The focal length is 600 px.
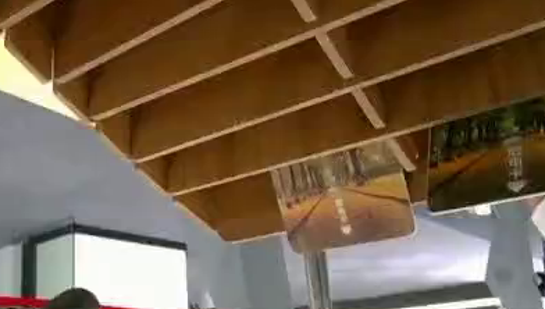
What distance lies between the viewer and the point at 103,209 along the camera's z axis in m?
3.207

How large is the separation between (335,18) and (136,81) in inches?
3.14

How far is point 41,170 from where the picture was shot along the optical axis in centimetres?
257.9

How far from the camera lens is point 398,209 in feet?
0.794

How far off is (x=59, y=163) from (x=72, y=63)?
8.036 ft

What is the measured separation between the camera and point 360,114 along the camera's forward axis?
23.0cm

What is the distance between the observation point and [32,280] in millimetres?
3523

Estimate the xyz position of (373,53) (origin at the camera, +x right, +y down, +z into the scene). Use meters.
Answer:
(0.032, -0.033, 0.207)

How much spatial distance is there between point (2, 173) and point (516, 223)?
2635mm

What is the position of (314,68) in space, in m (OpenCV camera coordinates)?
(0.014, -0.030, 0.217)

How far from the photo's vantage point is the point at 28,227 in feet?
11.050

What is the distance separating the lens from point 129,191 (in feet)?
9.692

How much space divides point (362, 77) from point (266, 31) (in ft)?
0.114

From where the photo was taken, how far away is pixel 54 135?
7.369ft

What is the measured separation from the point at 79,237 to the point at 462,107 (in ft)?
11.224

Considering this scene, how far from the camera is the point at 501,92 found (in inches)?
8.19

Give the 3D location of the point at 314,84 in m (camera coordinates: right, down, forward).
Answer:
(0.014, -0.024, 0.215)

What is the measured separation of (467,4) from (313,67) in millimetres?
51
